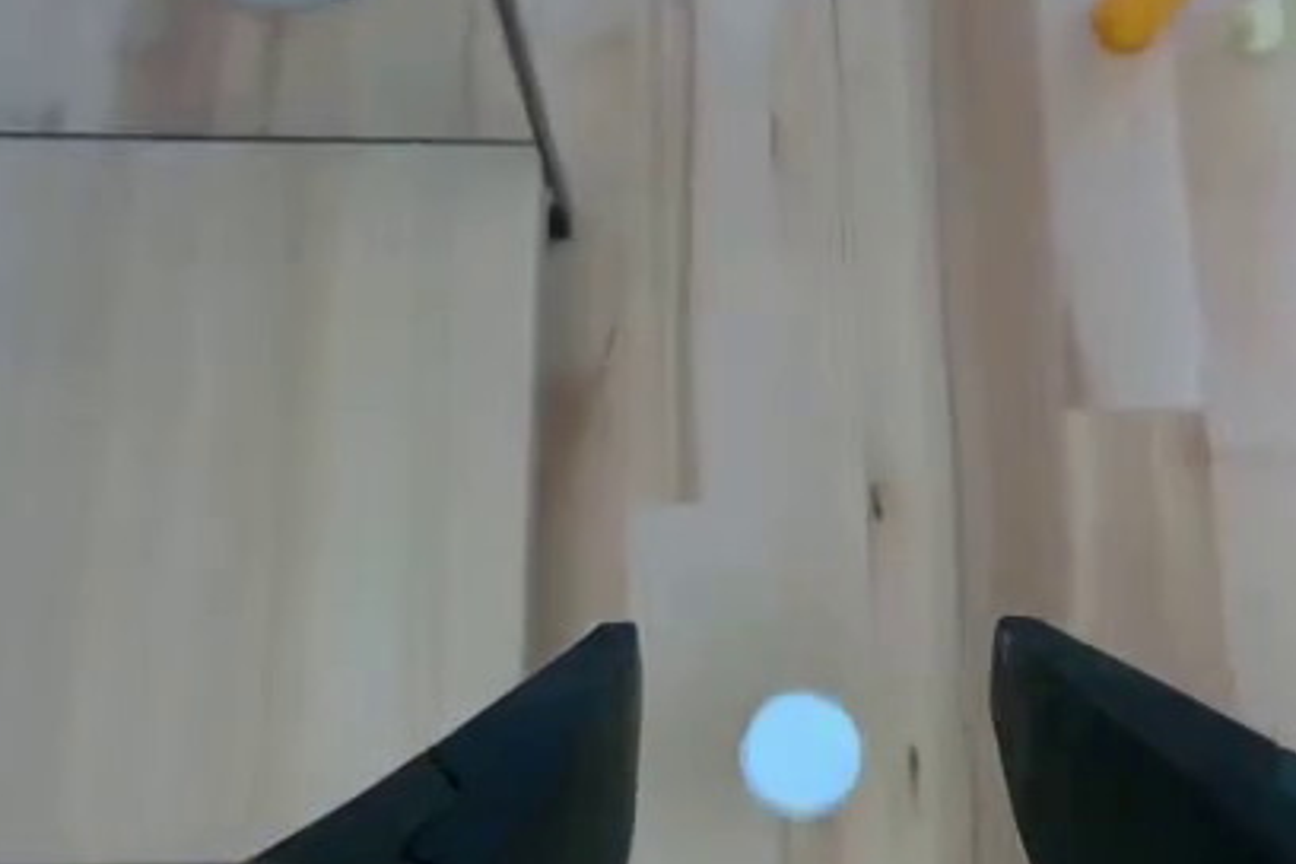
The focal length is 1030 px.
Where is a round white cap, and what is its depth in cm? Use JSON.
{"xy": [798, 748], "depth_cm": 23.1}
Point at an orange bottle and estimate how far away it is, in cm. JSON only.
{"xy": [1145, 1], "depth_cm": 31.1}
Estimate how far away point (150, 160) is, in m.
0.269
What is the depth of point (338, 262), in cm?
26.6
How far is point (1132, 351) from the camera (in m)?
0.314
